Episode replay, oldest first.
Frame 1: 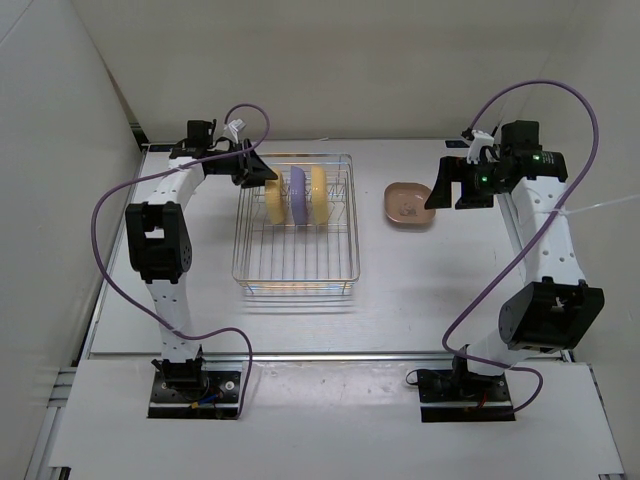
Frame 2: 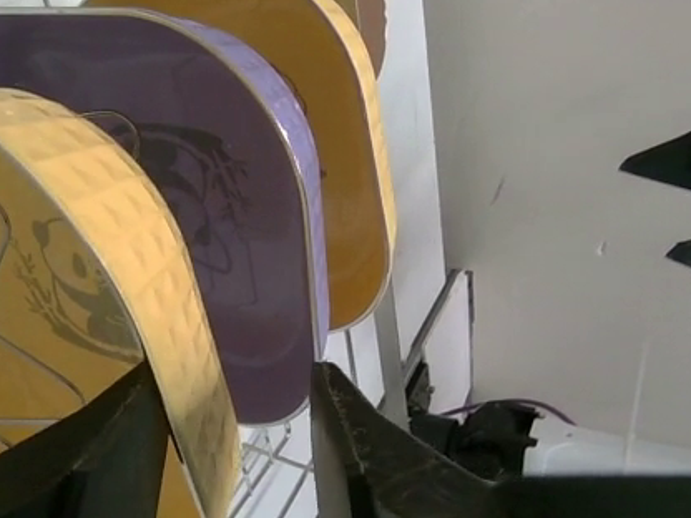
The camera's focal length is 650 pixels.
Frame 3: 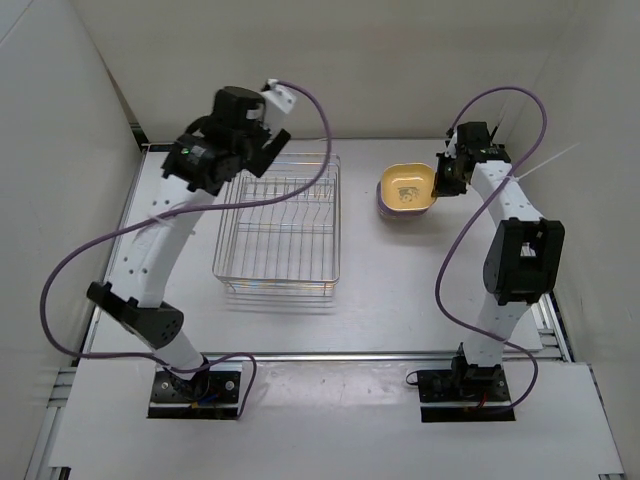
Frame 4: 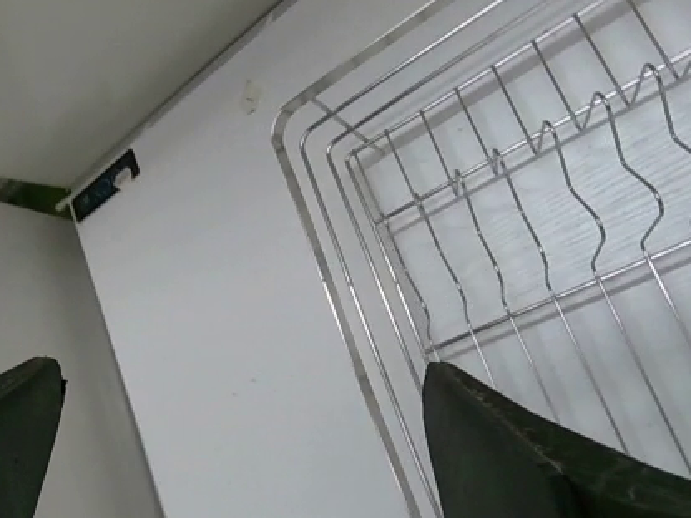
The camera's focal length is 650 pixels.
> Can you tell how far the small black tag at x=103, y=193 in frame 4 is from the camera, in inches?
Approximately 28.0 inches.
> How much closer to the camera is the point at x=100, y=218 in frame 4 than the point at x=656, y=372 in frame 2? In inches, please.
9.7 inches.
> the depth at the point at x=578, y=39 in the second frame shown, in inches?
Approximately 30.8 inches.
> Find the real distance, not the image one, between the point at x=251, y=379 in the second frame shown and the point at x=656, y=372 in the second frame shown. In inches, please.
Approximately 34.5 inches.
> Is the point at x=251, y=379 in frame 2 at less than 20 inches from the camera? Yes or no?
Yes.
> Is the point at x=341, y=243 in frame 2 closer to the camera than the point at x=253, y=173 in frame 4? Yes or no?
Yes.
